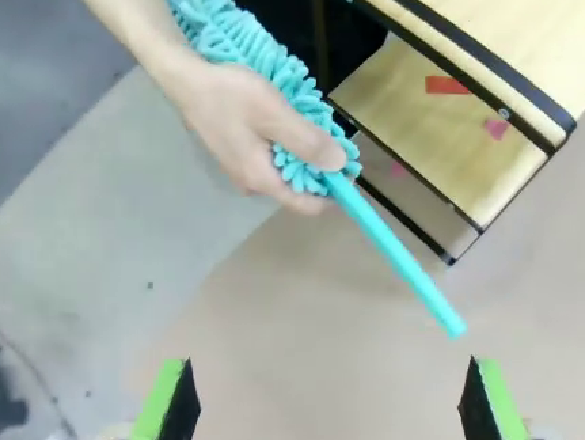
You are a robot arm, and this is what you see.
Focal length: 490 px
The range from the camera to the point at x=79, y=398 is 1482 millimeters.
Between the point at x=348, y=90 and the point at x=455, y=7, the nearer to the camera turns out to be the point at x=455, y=7.
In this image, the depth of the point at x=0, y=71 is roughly 1936 millimeters.
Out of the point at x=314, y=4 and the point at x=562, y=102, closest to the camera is the point at x=562, y=102.
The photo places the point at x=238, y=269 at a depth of 606 millimeters.
